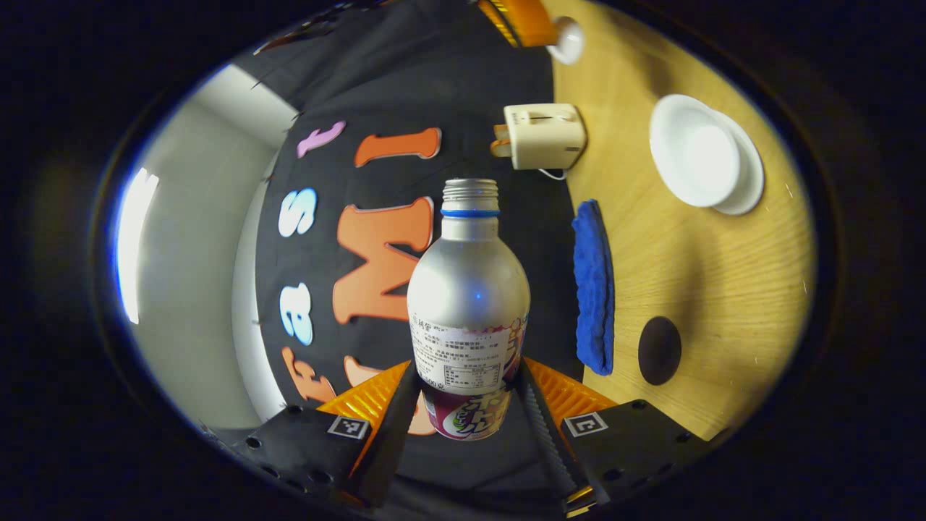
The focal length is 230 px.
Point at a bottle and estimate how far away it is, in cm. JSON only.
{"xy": [467, 297], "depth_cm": 9.0}
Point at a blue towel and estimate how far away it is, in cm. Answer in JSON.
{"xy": [599, 357], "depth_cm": 30.9}
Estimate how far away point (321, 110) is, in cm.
63.5
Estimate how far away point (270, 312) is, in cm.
63.5
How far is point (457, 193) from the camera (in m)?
0.094
